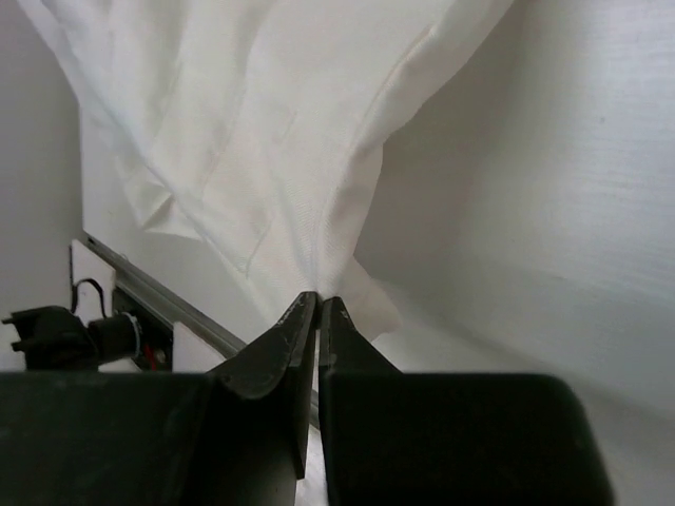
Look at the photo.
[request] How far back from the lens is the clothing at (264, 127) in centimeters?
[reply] 28.6 cm.
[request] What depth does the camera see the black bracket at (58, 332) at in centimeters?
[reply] 49.0 cm.
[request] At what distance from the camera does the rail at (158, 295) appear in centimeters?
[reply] 54.4 cm.
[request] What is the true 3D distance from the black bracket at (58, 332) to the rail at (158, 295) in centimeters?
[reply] 11.9 cm.
